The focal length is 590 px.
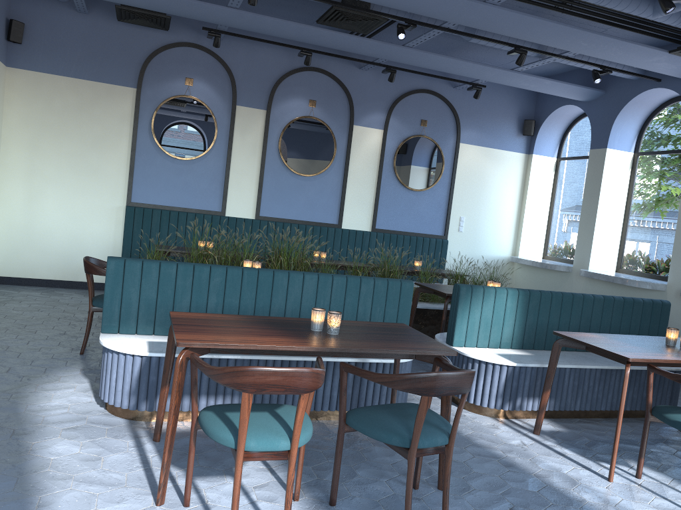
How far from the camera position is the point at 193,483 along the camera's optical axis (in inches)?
115

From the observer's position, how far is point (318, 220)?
8.65 metres

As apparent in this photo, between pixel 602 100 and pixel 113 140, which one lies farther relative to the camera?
pixel 602 100

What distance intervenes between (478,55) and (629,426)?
19.2 ft

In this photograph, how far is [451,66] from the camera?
752cm

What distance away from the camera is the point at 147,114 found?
775 centimetres

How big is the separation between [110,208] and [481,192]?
557cm

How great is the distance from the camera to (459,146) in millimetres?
9253

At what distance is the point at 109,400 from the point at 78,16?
5.70 metres

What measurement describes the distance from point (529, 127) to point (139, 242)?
244 inches

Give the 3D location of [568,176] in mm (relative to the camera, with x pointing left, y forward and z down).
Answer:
(-3657, 9442, -1251)

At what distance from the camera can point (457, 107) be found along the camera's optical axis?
917cm

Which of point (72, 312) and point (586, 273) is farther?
point (586, 273)

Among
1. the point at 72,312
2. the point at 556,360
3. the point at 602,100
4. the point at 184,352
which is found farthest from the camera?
the point at 602,100

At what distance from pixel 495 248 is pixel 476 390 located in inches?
218

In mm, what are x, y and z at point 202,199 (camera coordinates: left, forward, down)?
(1893, 8091, -762)

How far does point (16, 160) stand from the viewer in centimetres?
732

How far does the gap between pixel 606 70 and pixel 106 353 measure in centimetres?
628

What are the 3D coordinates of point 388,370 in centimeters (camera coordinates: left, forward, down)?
(-33, 406, 79)

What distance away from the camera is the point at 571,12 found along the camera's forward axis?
6.30 meters

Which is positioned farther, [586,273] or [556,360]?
[586,273]

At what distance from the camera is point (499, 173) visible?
9.53 meters

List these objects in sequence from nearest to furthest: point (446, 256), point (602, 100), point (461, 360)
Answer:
point (461, 360) → point (602, 100) → point (446, 256)
